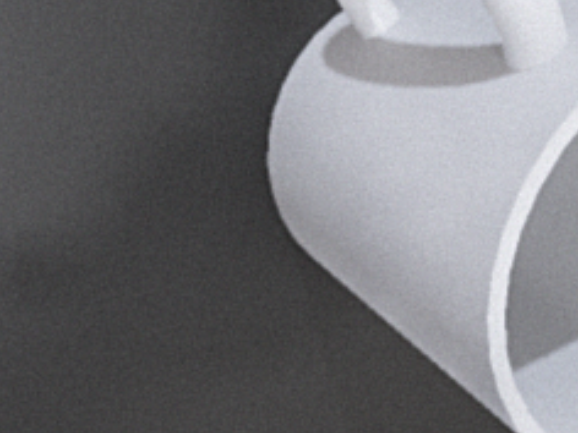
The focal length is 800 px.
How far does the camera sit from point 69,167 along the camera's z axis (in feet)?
0.65

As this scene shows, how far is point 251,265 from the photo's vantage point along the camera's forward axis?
22.6 cm

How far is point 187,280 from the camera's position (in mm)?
220

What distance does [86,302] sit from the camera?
0.21m

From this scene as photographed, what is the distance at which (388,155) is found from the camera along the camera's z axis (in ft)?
0.53
